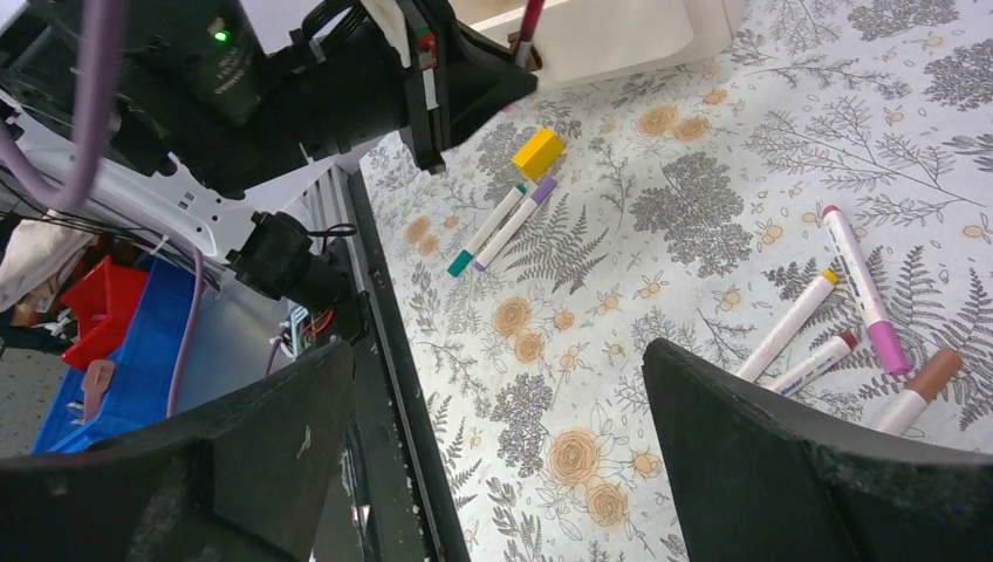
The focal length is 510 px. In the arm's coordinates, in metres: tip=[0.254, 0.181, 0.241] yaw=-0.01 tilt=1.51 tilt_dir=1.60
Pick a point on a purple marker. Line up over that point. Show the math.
Purple marker: pixel (546, 186)
Going straight down, the gripper lands at: (709, 504)
Offset right in the image ≈ -0.089 m
Offset up in the image ≈ 0.320 m
Image right, in the arm's axes = (cos(yaw), sin(yaw)) = (cos(-0.01), sin(-0.01)) = (1.000, -0.010)
Image up, in the arm's axes = (-sin(yaw), cos(yaw)) = (0.010, 1.000)
Move = offset right * image right + offset up * image up = -0.089 * (1.000, -0.010) + 0.320 * (0.010, 1.000) = (-0.086, 0.321) m
New position = tip + move = (0.254, 0.181) + (-0.086, 0.321) = (0.168, 0.502) m
Distance to move = sqrt((-0.086)^2 + 0.321^2) = 0.332 m
Lined up before the move (within 0.02 m)? 0.332 >= 0.02, so no
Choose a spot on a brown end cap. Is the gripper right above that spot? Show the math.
Brown end cap: pixel (943, 365)
Going straight down, the gripper lands at: (709, 504)
Offset right in the image ≈ 0.140 m
Offset up in the image ≈ 0.052 m
Image right, in the arm's axes = (cos(yaw), sin(yaw)) = (cos(-0.01), sin(-0.01)) = (1.000, -0.010)
Image up, in the arm's axes = (-sin(yaw), cos(yaw)) = (0.010, 1.000)
Move = offset right * image right + offset up * image up = 0.140 * (1.000, -0.010) + 0.052 * (0.010, 1.000) = (0.141, 0.051) m
New position = tip + move = (0.254, 0.181) + (0.141, 0.051) = (0.395, 0.232) m
Distance to move = sqrt(0.141^2 + 0.051^2) = 0.150 m
Lined up (within 0.02 m)? 0.150 >= 0.02, so no
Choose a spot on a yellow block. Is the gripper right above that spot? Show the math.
Yellow block: pixel (542, 149)
Going straight down, the gripper lands at: (709, 504)
Offset right in the image ≈ -0.082 m
Offset up in the image ≈ 0.356 m
Image right, in the arm's axes = (cos(yaw), sin(yaw)) = (cos(-0.01), sin(-0.01)) = (1.000, -0.010)
Image up, in the arm's axes = (-sin(yaw), cos(yaw)) = (0.010, 1.000)
Move = offset right * image right + offset up * image up = -0.082 * (1.000, -0.010) + 0.356 * (0.010, 1.000) = (-0.078, 0.357) m
New position = tip + move = (0.254, 0.181) + (-0.078, 0.357) = (0.176, 0.538) m
Distance to move = sqrt((-0.078)^2 + 0.357^2) = 0.365 m
Lined up (within 0.02 m)? 0.365 >= 0.02, so no
